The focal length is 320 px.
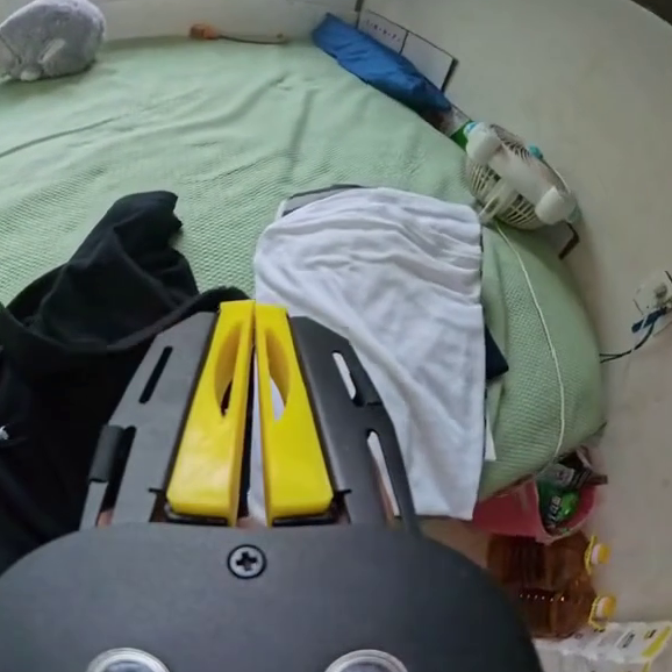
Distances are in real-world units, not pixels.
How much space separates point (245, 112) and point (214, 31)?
793 mm

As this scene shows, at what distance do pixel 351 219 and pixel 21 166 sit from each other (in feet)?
1.972

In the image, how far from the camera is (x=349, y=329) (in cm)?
31.1

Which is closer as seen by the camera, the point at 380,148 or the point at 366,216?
the point at 366,216

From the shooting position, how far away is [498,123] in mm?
738

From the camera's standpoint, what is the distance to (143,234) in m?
0.304

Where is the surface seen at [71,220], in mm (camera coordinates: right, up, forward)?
(-367, 164, 335)

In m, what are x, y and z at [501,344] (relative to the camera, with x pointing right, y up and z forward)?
(0.235, -0.014, 0.438)

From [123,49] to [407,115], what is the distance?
1.017m

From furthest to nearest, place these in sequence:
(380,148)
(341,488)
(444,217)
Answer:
(380,148)
(444,217)
(341,488)

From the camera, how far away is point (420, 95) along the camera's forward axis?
776 mm

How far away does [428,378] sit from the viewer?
322mm

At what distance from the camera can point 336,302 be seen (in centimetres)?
32.0

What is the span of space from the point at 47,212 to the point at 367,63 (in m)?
1.010

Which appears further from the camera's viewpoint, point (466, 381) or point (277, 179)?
point (277, 179)

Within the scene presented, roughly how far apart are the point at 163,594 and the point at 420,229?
15.15 inches

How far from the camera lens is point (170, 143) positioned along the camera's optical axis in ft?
1.490

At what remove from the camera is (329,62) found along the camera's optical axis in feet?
2.910

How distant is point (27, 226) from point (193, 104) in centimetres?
45.9

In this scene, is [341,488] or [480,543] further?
[480,543]

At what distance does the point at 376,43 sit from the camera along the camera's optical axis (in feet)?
2.795

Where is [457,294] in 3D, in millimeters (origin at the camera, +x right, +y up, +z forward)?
(142, 46, 369)

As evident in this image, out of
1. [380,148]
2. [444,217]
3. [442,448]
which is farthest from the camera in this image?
[380,148]
